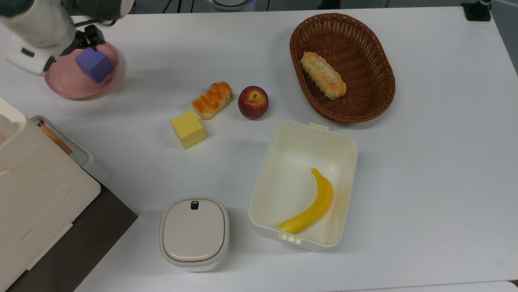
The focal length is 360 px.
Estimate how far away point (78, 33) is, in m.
0.71
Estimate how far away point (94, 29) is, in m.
0.74
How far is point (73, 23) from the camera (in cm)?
65.4
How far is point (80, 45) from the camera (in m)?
0.75
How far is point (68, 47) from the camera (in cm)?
68.5
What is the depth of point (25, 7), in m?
0.49
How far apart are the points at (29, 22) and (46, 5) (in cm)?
3.4
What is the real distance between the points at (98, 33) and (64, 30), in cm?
15.7
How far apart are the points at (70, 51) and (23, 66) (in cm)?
9.9
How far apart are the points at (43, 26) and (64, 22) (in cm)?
7.1
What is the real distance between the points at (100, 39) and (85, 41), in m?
0.04
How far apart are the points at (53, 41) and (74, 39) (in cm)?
8.8
